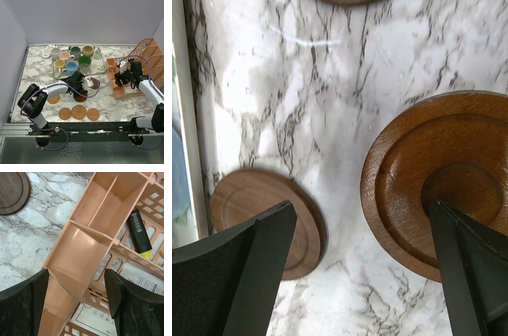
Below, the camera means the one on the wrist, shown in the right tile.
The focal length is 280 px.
Operator: Is my end effector aligned on the leaf-patterned tray at pixel (187, 140) inside 5.1 cm? Reply YES or NO.
Robot: NO
Operator: Distance from the jaw tips to the leaf-patterned tray at pixel (187, 140) along the approach axis in centimeters? Leave out the unit.
Robot: 4.8
